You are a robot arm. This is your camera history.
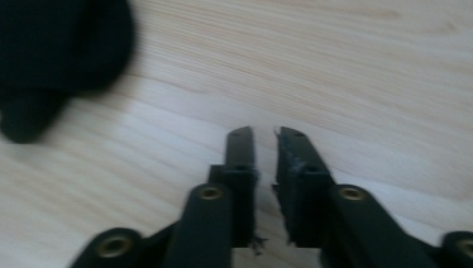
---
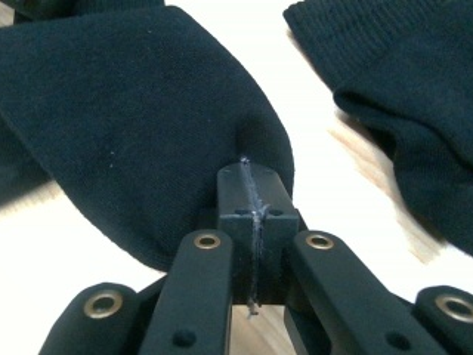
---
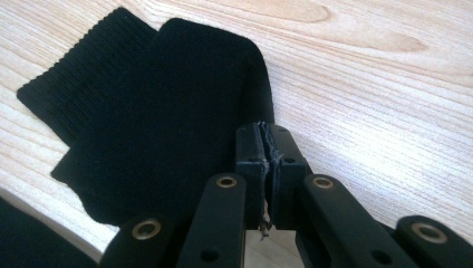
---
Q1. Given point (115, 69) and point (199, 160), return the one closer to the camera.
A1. Point (199, 160)

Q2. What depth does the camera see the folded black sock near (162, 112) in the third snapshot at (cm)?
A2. About 9.2 centimeters

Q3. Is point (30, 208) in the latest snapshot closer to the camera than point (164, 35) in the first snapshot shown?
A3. Yes

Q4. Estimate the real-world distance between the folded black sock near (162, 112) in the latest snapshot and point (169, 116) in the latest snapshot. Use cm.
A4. About 0.4 centimeters

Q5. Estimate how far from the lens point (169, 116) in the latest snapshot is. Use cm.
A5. About 9.2 centimeters

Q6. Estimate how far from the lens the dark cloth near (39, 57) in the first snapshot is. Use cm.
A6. About 12.7 centimeters

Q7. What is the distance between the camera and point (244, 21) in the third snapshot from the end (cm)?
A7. About 16.8 centimeters

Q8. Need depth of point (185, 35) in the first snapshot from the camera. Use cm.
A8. About 16.4 centimeters

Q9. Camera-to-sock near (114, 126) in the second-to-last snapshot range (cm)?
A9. About 9.0 centimeters

